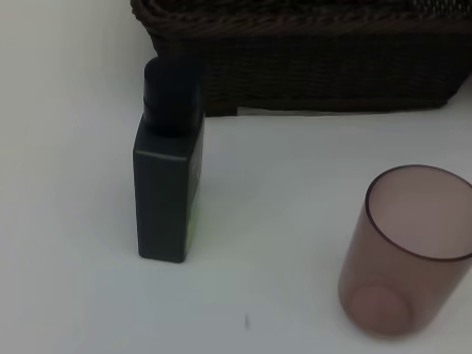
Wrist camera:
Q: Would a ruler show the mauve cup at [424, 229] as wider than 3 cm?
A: Yes.
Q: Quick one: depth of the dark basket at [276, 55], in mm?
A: Roughly 486 mm.
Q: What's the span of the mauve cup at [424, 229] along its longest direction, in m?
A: Roughly 0.107 m.
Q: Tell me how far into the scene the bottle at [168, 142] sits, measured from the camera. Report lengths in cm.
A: Roughly 36.8 cm.
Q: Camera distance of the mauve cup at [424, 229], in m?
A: Roughly 0.399 m.
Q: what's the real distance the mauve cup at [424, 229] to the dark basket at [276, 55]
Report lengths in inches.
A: Roughly 7.1 in.
